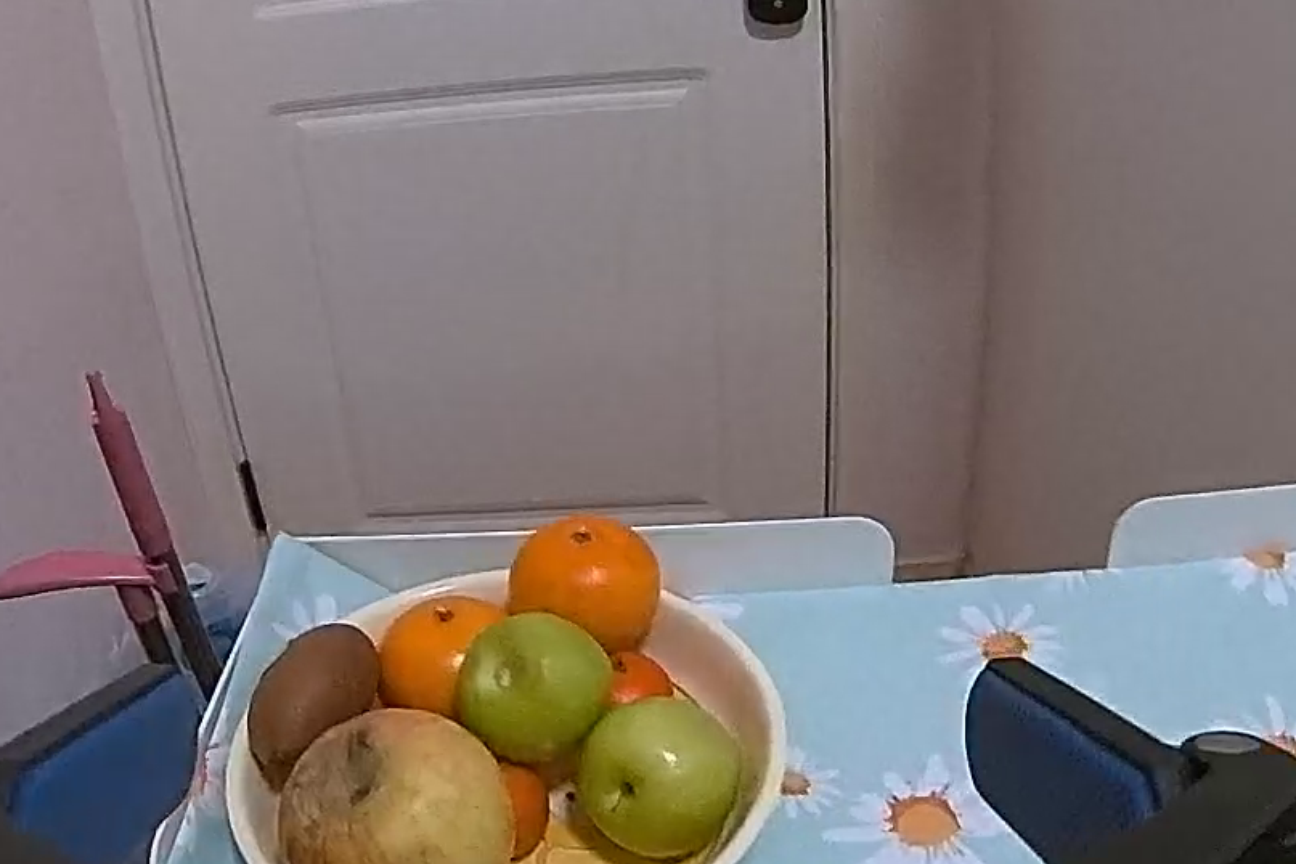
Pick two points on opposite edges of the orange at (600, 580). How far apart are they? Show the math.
Physical size ~ 5.6 cm
Edge pixels: (521, 546), (657, 605)
Size in the image = sqrt((657 - 521)**2 + (605 - 546)**2) = 148 px
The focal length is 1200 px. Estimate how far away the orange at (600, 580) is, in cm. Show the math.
Distance from the camera = focal length * physical size / size in the image = 1200 * 5.6 / 148 = 45.4 cm
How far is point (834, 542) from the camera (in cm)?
51.2
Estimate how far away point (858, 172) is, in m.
1.320
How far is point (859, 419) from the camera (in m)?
1.474
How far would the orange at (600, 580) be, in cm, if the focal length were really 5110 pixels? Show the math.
Distance from the camera = focal length * physical size / size in the image = 5110 * 5.6 / 148 = 193.4 cm
